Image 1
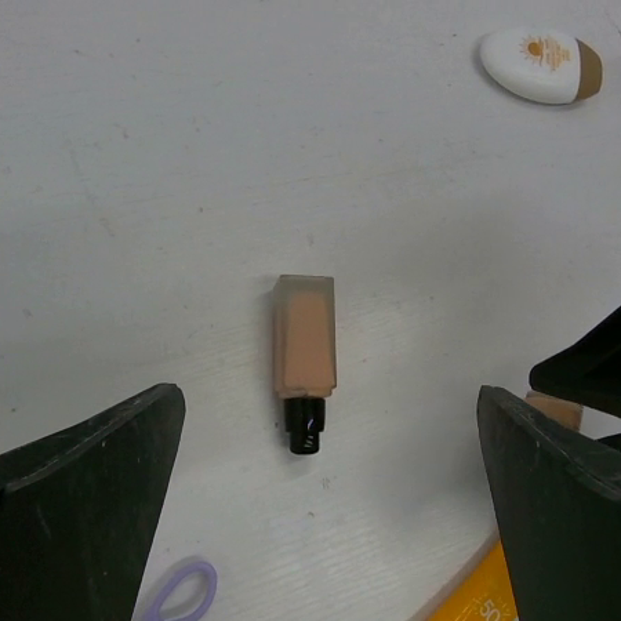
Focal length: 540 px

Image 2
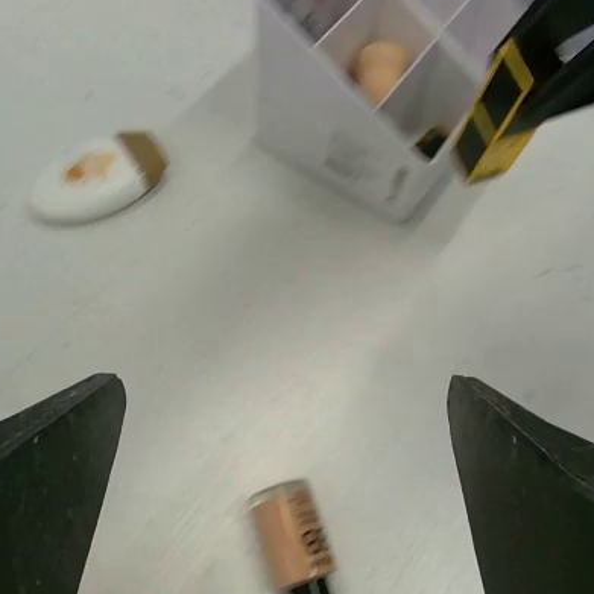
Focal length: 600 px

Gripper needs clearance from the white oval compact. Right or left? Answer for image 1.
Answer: left
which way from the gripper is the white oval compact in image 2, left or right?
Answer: left
